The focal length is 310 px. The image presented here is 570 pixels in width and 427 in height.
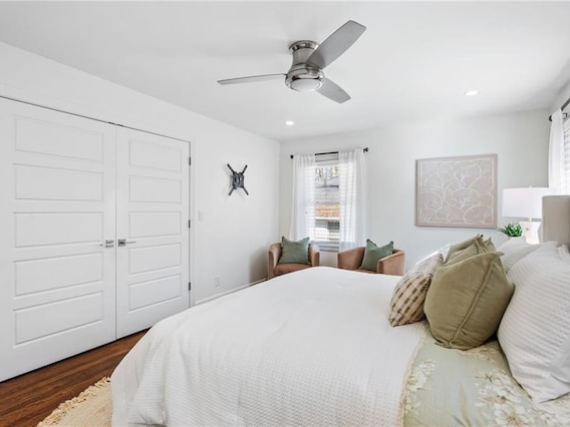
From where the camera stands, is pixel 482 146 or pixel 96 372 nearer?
pixel 96 372

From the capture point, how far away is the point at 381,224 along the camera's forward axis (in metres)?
4.49

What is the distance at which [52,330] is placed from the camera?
98.3 inches

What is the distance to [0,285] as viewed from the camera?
2.20 meters

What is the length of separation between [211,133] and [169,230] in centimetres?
138

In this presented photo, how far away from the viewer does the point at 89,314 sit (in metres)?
2.74

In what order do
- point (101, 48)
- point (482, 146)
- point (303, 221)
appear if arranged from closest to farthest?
1. point (101, 48)
2. point (482, 146)
3. point (303, 221)

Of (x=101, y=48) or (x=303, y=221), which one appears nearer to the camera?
(x=101, y=48)

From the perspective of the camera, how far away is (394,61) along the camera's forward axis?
2476mm

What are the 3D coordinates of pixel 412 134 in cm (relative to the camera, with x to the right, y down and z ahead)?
(171, -106, 427)

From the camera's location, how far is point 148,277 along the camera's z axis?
10.7 feet

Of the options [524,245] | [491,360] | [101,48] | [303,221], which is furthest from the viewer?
[303,221]

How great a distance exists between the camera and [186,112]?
3.65m

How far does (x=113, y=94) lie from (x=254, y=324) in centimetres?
261

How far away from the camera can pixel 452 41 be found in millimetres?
2183

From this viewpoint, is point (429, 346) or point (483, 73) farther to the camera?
point (483, 73)

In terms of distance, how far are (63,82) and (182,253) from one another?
2006mm

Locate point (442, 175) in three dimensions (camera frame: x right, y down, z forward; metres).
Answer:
(2.00, -0.48, 4.08)

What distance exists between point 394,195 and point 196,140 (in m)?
2.75

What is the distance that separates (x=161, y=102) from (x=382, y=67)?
2271 millimetres

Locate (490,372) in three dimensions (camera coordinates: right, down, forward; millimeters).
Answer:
(692, 538, 1083)

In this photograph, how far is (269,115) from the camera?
3.89 m

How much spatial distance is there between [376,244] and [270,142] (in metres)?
2.30
